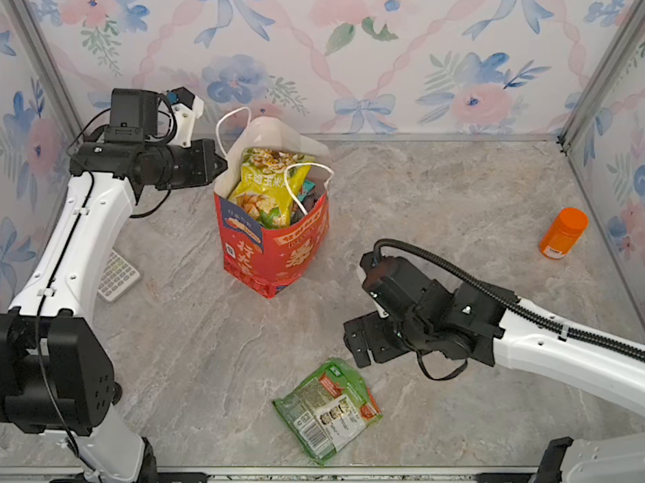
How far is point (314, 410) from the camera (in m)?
0.822
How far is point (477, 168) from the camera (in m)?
1.178
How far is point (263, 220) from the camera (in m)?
0.829
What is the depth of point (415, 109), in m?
1.214
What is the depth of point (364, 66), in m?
1.121
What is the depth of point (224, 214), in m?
0.836
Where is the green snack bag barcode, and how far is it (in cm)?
(331, 407), 82.9 cm
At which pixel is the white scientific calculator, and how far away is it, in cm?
(120, 276), 97.9 cm
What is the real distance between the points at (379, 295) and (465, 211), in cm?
55.9
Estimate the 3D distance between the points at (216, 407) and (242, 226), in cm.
30.3
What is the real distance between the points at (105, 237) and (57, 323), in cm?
11.2
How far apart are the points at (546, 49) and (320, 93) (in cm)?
49.1
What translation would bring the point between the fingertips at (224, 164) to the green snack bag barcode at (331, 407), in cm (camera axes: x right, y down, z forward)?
17.4, 39.5, -0.8
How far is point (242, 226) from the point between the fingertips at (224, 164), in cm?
10.6
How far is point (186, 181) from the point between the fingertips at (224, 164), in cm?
10.6
